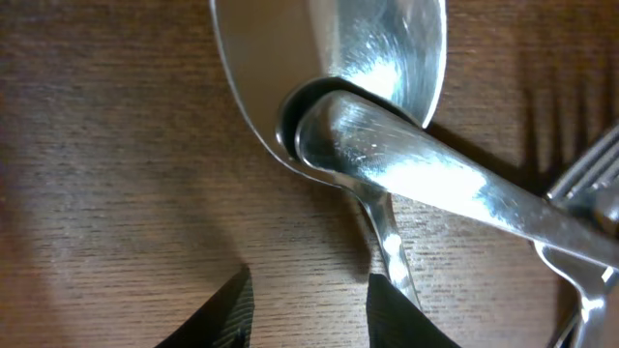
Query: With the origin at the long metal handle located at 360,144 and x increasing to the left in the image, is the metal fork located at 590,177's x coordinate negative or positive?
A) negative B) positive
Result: A)
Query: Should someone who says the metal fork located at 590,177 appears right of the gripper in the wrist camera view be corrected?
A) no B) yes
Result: A)
